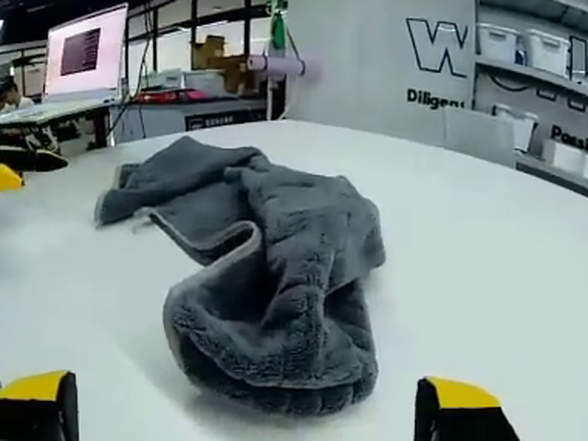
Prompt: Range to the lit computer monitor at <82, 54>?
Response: The camera is 25.1 inches from the lit computer monitor at <82, 54>.

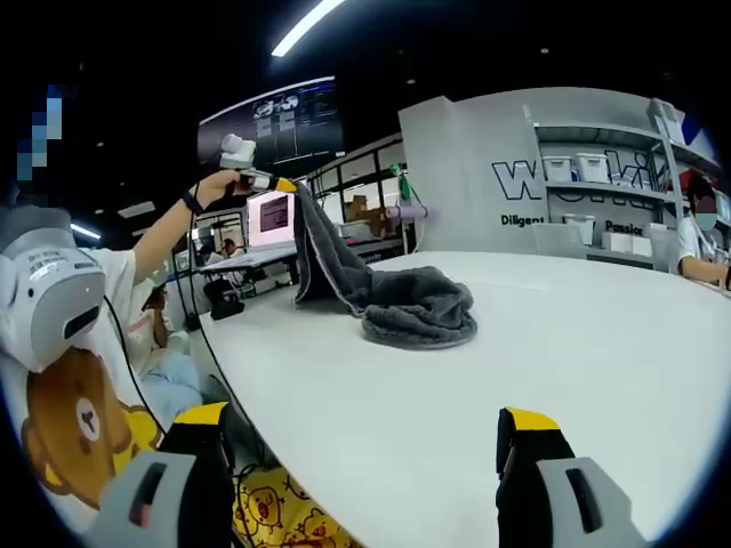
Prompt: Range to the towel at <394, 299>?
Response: The camera is 14.9 inches from the towel at <394, 299>.

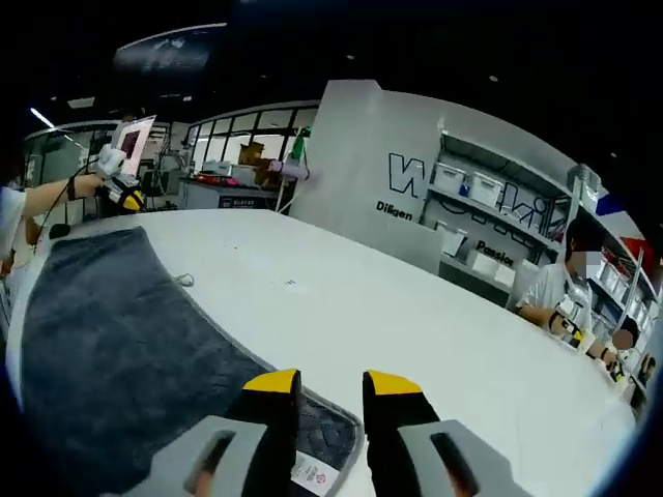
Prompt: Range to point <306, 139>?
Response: The camera is 101.3 inches from point <306, 139>.

